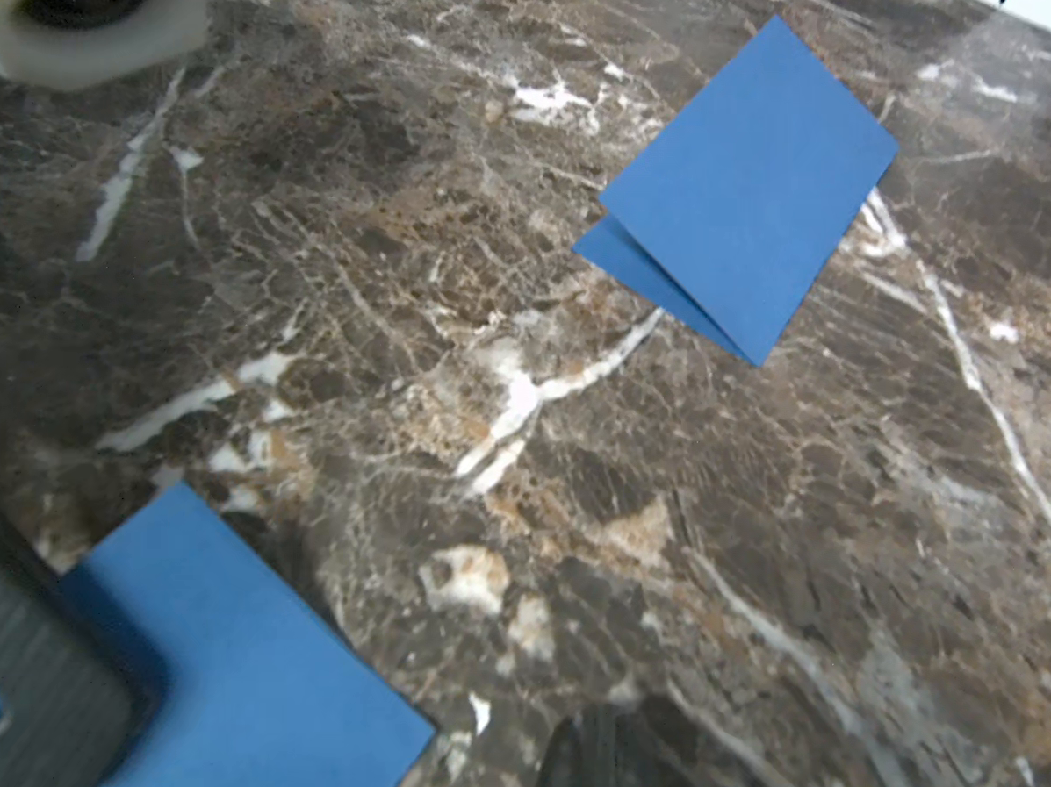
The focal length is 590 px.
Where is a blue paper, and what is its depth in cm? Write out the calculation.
Location: (733, 206)
Endpoints: (666, 128), (840, 240)
Span in the image = √((840 - 666)² + (240 - 128)²) = 207 px
Actual span ≈ 6.3 cm
Depth = focal length · actual span / span in the image = 590 · 6.3 / 207 = 18.0 cm
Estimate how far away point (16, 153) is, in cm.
16.3
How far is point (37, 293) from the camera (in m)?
0.14
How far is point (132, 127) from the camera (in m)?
0.17
